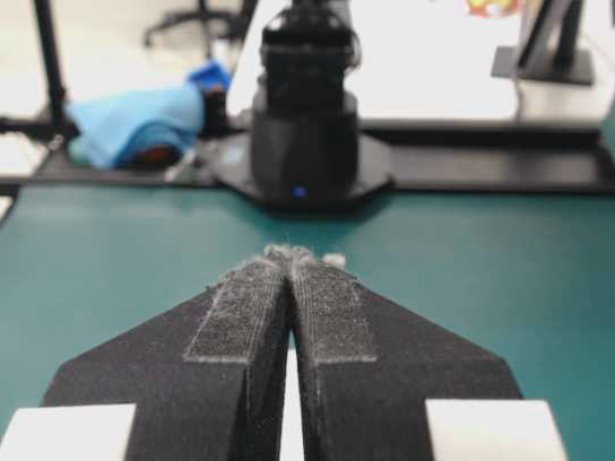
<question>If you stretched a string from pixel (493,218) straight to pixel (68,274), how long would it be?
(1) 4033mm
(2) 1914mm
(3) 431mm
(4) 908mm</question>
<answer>(3) 431mm</answer>
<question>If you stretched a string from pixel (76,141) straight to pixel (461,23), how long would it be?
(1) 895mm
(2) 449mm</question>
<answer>(1) 895mm</answer>
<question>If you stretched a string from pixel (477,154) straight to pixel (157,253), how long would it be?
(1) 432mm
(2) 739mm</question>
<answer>(1) 432mm</answer>
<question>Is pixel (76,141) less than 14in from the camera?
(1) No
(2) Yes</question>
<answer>(1) No</answer>
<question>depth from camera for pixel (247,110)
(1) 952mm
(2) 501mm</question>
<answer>(1) 952mm</answer>
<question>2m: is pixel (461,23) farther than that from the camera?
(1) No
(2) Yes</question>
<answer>(1) No</answer>
